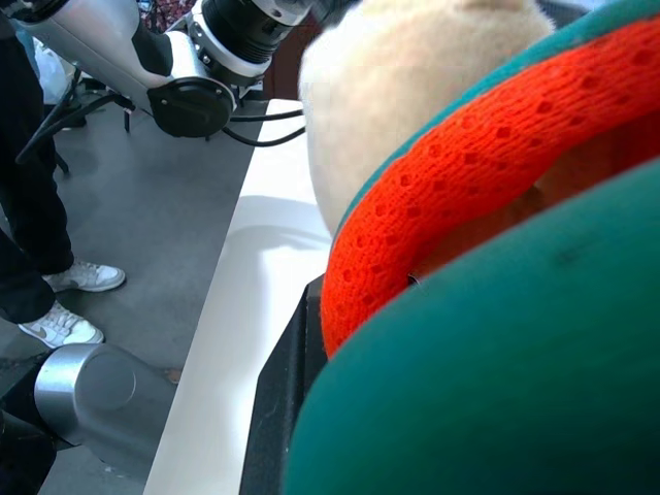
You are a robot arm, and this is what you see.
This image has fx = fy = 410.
point (417,239) z distance from camera	60mm
the backpack at (496,339)/point (253,290) farther from lens	point (253,290)
farther target (point (362,296), point (147,52))	point (147,52)
